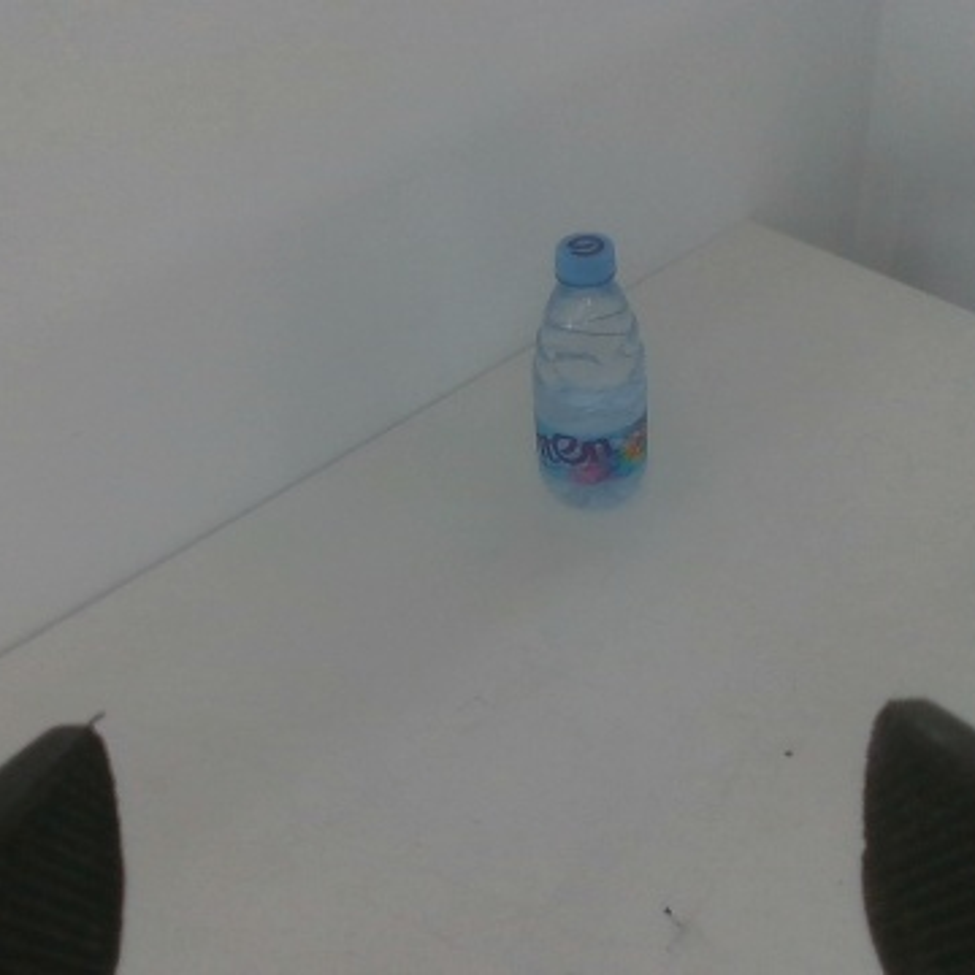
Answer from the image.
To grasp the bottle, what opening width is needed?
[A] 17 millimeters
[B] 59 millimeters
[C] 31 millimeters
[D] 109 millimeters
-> [B]
